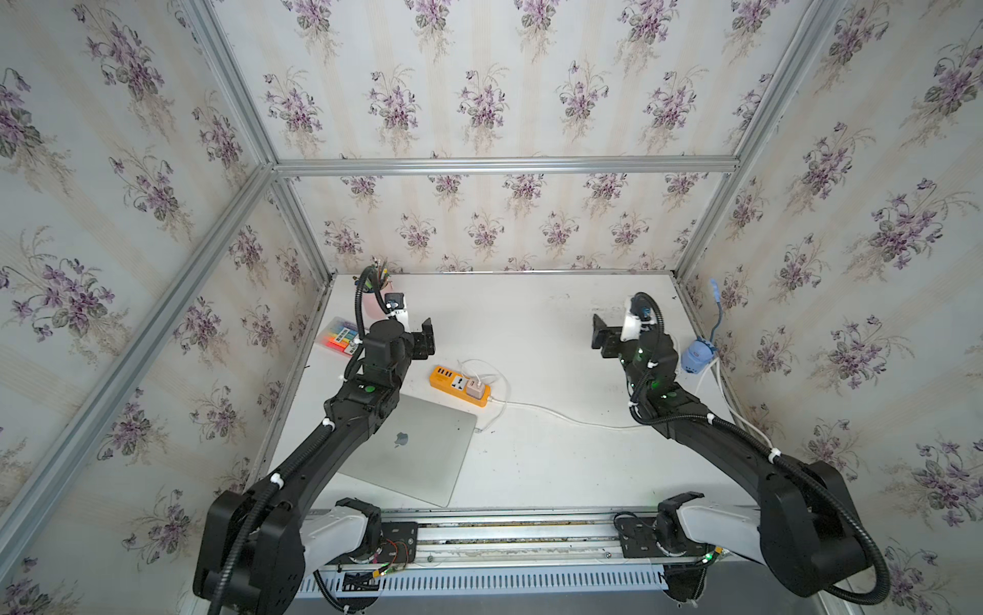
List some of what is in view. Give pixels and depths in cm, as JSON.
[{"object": "aluminium mounting rail", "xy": [390, 540], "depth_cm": 73.4}]
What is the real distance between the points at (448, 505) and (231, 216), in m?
0.758
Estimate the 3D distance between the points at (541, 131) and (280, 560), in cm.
95.8
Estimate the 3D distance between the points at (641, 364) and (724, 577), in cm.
45.0
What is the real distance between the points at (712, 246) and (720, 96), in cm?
42.0
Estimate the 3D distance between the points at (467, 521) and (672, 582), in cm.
40.9
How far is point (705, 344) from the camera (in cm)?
93.8
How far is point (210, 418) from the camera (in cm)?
76.3
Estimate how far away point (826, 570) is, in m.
0.403
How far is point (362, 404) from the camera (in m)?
0.566
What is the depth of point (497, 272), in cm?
125.1
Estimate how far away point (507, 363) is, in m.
0.998
